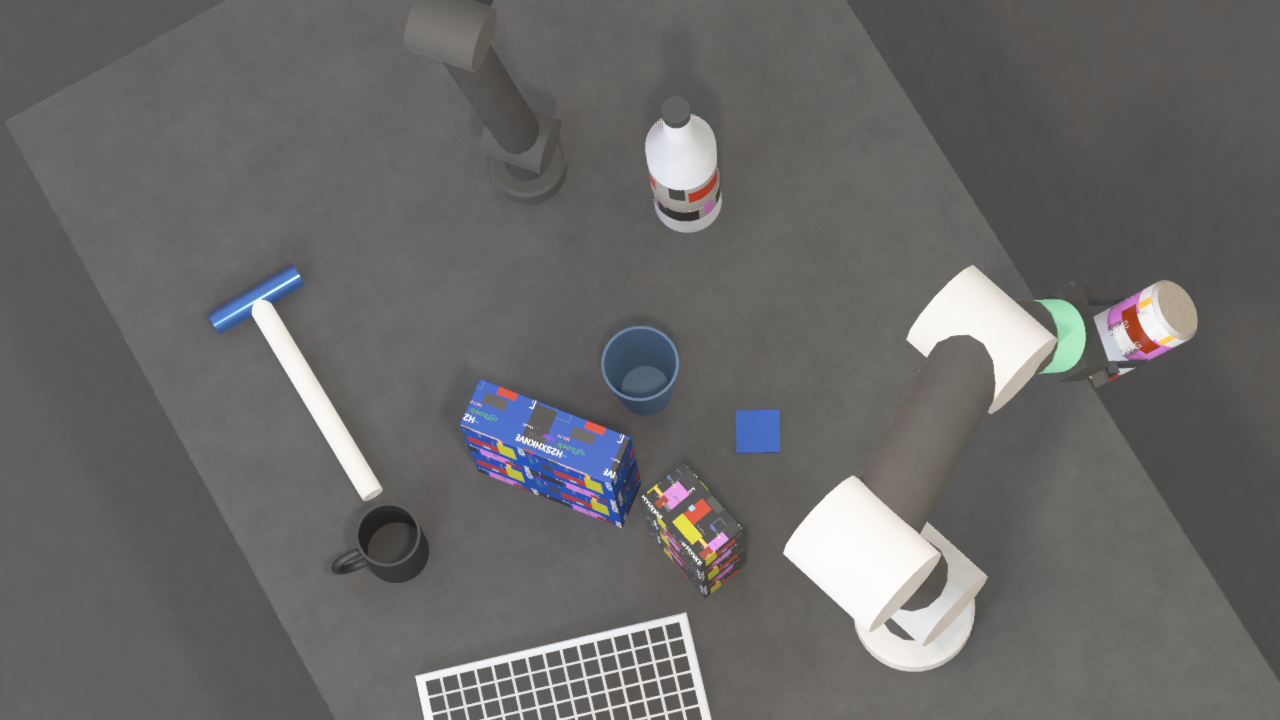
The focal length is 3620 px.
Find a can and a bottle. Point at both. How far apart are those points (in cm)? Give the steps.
Can: at (1147, 323), depth ≈ 364.4 cm
Bottle: at (683, 168), depth ≈ 385.4 cm
Difference across the image ≈ 49.4 cm
Depth difference = 385.4 - 364.4 = 21.0 cm
Distance = √(difference across the image² + depth difference²) = √(49.4² + 21.0²) = 53.7 cm
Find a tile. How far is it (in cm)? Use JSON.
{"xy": [758, 431], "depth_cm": 397.6}
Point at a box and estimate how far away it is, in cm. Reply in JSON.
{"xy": [551, 453], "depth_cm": 377.5}
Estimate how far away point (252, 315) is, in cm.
403.4
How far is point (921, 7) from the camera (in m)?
4.858
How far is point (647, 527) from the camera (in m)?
3.957
